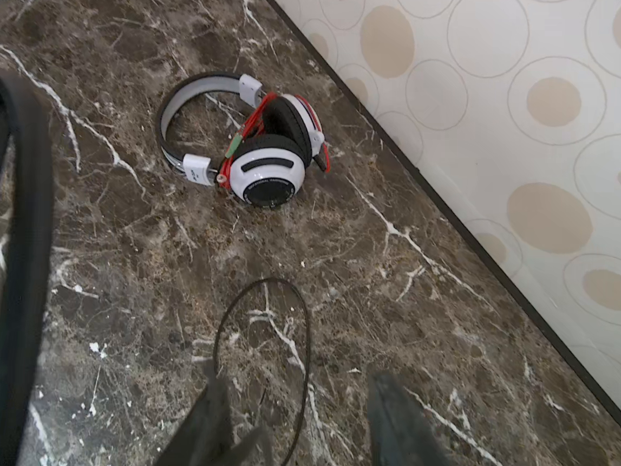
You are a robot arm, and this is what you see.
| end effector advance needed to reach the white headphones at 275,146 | 35 cm |
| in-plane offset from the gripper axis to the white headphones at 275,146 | 3 cm to the left, then 7 cm down |
